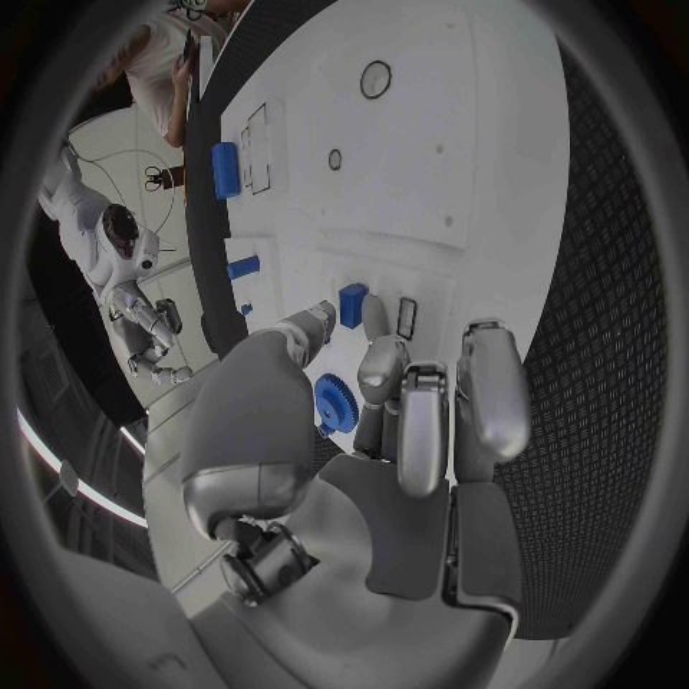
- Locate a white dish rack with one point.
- I can't find the white dish rack in this picture.
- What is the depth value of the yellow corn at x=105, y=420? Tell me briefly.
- I can't spot any yellow corn.
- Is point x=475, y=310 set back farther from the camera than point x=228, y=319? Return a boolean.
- false
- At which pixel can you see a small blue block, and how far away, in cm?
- x=352, y=305, 12.7 cm
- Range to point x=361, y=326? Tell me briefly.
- 15.7 cm, roughly.
